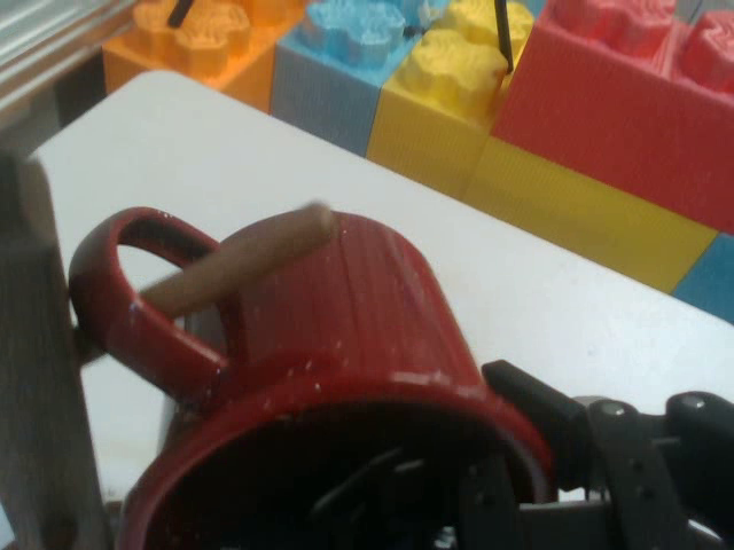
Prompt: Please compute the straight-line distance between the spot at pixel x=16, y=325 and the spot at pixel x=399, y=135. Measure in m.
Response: 0.824 m

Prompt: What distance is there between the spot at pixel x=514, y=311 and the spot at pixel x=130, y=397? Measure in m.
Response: 0.293 m

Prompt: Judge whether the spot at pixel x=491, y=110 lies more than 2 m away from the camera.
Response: no

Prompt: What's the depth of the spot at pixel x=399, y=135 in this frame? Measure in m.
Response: 0.920 m

